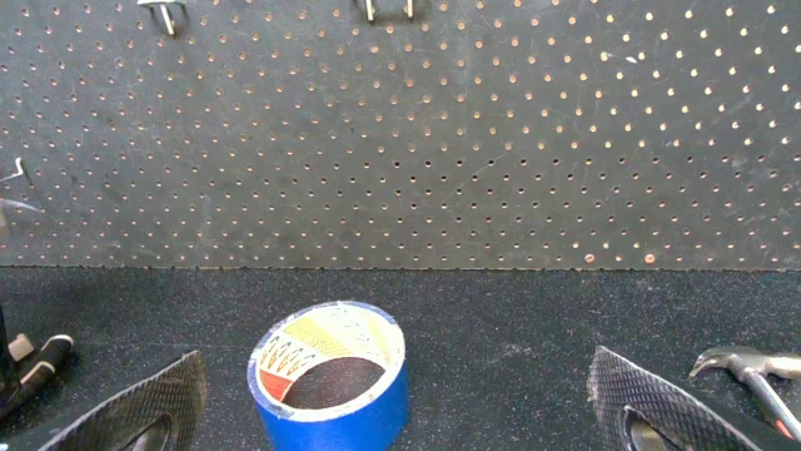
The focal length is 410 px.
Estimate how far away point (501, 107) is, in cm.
30.9
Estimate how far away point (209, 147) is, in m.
0.349
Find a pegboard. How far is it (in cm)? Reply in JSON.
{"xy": [505, 133], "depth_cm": 31.8}
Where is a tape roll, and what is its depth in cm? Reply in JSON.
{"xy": [334, 345], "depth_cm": 29.4}
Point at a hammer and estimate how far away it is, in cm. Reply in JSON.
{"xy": [741, 358], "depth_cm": 26.5}
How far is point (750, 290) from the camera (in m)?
0.332
